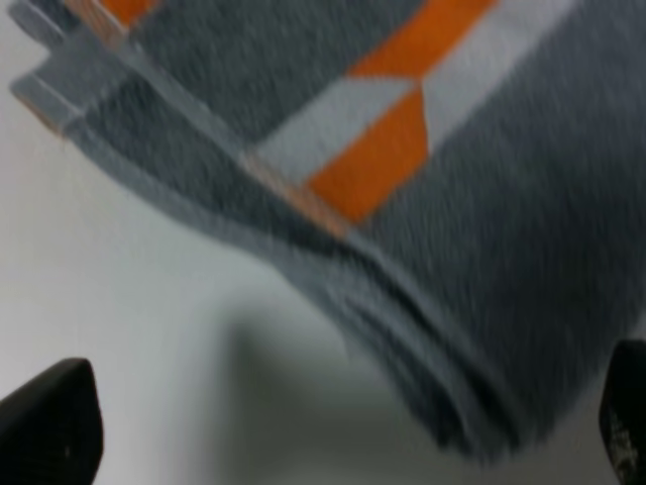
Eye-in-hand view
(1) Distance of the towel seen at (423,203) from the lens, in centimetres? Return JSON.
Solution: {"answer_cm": 17.6}
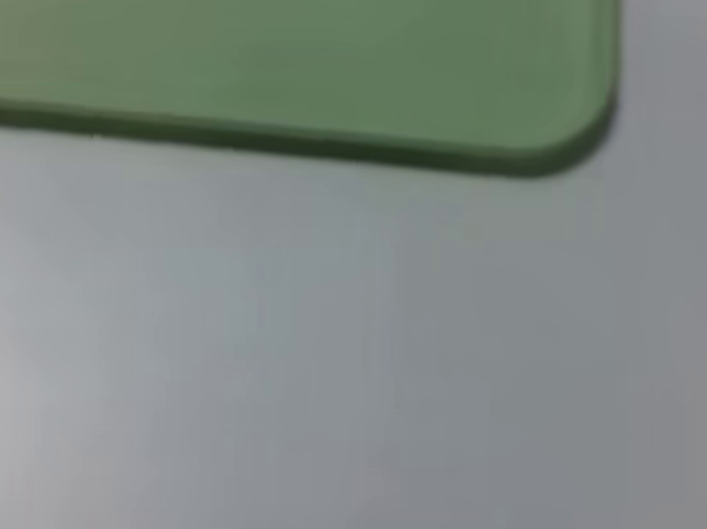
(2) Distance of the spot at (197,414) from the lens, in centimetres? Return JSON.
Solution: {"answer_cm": 37.2}
